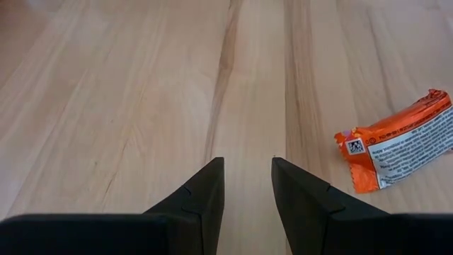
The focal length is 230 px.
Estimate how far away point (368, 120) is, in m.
0.15
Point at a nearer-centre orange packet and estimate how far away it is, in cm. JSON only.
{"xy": [387, 149], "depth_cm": 12.5}
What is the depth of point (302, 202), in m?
0.07
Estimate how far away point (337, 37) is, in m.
0.18
